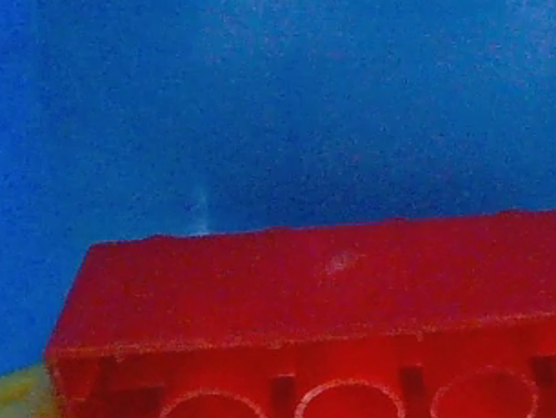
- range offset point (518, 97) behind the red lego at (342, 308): 28 millimeters
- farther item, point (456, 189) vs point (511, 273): Point (456, 189)
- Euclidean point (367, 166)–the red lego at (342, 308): 41 millimeters
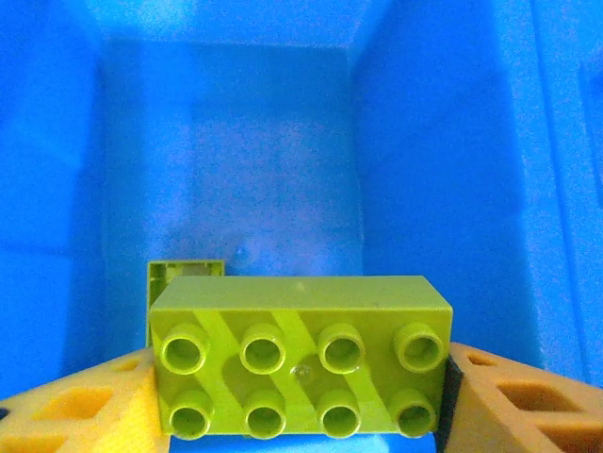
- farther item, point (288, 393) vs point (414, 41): Point (414, 41)
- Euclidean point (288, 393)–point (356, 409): 14 millimeters
